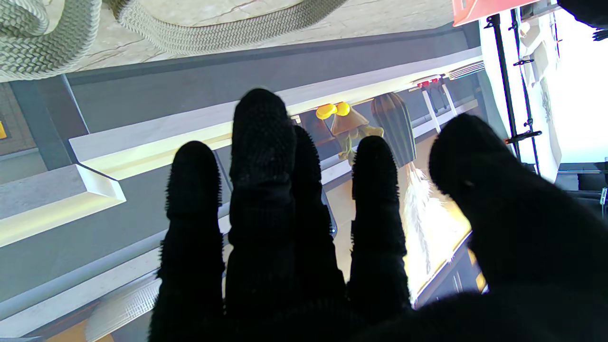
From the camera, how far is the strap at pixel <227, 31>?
approximately 13.9 in
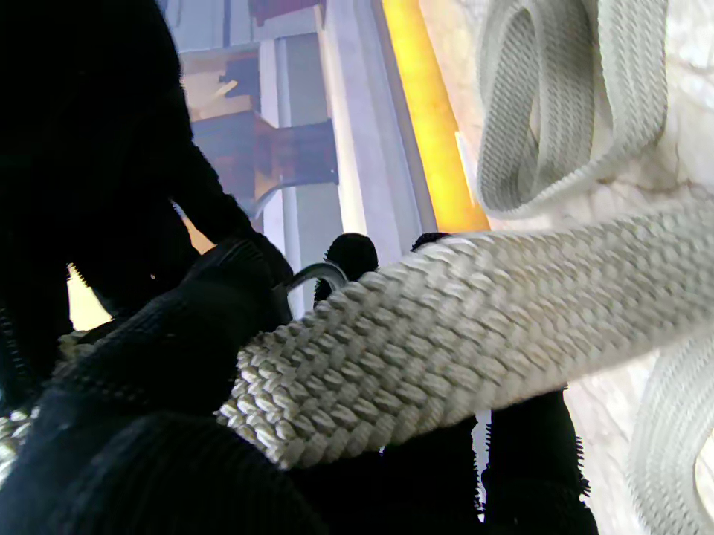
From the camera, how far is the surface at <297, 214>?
approximately 20.8 in
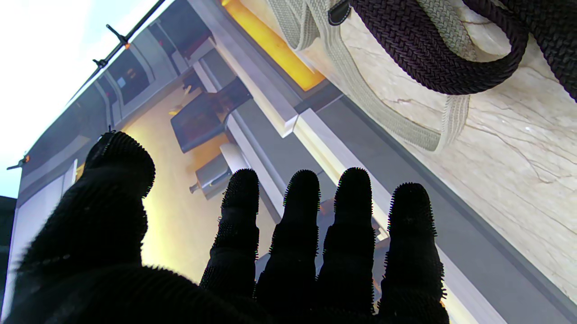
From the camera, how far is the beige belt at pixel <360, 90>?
approximately 18.7 in
